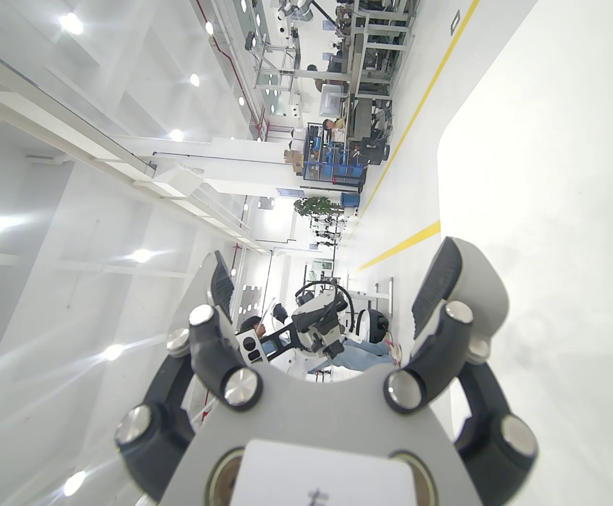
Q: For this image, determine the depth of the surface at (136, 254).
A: Roughly 4.19 m
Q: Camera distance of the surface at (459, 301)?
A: Roughly 0.07 m
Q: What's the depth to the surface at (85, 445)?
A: Roughly 3.36 m
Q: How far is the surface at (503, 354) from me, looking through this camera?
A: Roughly 0.26 m
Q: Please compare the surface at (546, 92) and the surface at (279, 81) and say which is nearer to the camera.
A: The surface at (546, 92)
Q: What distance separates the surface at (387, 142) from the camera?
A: Roughly 3.63 m
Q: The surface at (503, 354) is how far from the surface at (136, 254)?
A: Roughly 5.56 m
